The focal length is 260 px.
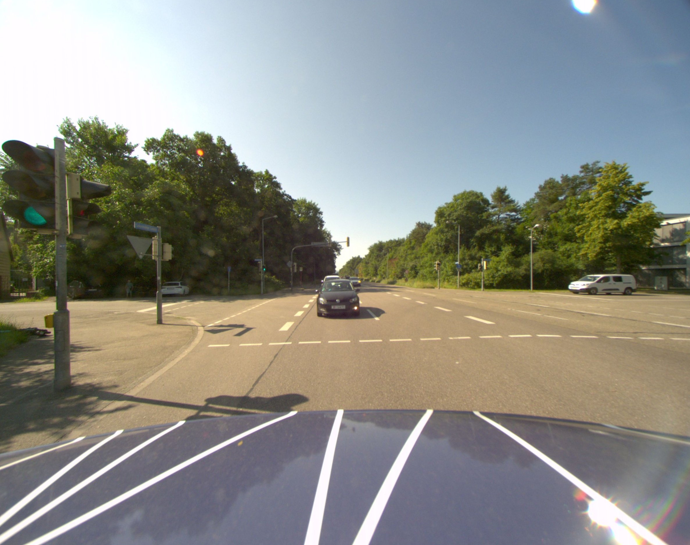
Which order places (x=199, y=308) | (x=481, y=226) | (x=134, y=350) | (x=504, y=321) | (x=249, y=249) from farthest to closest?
(x=481, y=226), (x=249, y=249), (x=199, y=308), (x=504, y=321), (x=134, y=350)

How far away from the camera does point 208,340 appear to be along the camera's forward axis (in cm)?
730

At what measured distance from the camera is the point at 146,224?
19649 mm

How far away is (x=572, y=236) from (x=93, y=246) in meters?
54.7

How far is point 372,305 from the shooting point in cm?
1476

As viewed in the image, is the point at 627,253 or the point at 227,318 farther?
the point at 627,253

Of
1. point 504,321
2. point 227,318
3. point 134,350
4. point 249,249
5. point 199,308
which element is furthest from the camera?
point 249,249

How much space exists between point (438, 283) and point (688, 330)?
32491 millimetres

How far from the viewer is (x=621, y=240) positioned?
1045 inches

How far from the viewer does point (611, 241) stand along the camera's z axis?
1018 inches

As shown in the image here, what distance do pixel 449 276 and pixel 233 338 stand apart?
37.5m

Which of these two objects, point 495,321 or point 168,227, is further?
point 168,227

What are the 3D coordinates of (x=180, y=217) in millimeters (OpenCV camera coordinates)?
(-16022, -5243, 25449)

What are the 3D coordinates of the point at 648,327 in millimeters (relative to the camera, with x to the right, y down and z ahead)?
(9768, 1797, 8656)

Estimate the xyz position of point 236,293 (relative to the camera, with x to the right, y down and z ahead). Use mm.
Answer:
(-10571, 2101, 25525)

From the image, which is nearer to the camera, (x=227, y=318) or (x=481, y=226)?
(x=227, y=318)

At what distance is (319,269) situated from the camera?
73.5 metres

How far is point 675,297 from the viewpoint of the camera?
21800 mm

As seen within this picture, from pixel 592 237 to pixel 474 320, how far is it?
27.2m

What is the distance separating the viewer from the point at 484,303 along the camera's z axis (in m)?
15.7

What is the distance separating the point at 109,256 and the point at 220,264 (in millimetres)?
12579

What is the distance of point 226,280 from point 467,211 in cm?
3632

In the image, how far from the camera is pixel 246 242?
43613 mm
